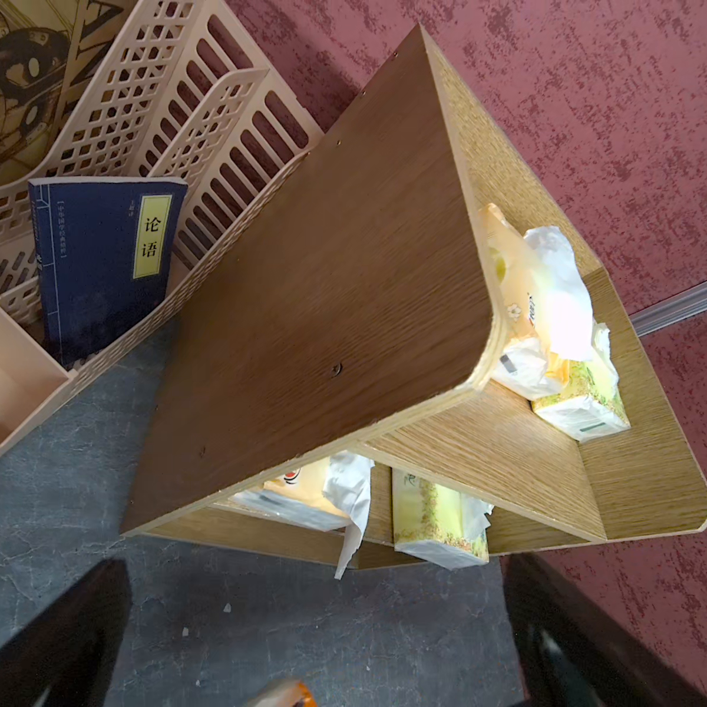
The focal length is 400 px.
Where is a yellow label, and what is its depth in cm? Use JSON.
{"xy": [155, 204], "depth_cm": 38.0}
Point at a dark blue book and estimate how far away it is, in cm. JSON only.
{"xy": [105, 222], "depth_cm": 35.4}
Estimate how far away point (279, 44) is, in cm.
46.5
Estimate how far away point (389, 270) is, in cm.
19.8
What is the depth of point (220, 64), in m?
0.403
